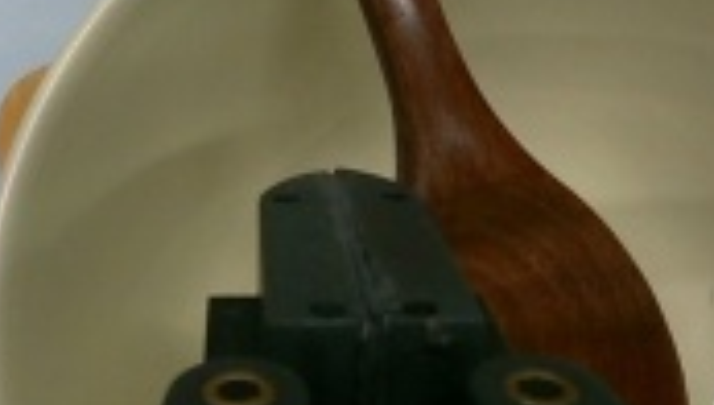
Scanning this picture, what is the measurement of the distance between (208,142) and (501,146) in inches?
1.57

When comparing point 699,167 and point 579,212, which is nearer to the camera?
point 579,212

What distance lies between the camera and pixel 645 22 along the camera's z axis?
0.13 m

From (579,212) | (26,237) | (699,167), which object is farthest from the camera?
(699,167)

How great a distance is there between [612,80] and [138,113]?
0.07m

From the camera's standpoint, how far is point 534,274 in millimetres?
125

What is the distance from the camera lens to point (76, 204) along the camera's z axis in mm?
104

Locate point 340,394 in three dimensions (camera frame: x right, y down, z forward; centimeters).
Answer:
(-0.2, 1.7, 7.9)

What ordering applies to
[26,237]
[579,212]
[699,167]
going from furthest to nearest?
[699,167], [579,212], [26,237]

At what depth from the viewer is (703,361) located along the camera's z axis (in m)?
0.15

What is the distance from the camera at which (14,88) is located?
0.17 metres

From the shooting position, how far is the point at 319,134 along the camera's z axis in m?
0.14

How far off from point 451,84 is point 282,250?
3.4 cm

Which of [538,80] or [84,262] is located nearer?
[84,262]

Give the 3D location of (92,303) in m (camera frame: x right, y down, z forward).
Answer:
(-0.033, 0.012, 0.107)

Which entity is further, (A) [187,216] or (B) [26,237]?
(A) [187,216]

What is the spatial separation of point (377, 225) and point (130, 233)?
3.7 centimetres

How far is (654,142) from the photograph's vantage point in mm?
144

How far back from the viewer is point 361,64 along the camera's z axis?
13.2 cm

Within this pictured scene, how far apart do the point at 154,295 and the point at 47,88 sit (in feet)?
0.12

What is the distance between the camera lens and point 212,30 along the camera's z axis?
0.372 feet

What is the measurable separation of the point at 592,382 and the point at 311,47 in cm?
6.8

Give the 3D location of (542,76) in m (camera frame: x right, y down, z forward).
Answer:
(0.028, -0.019, 0.141)
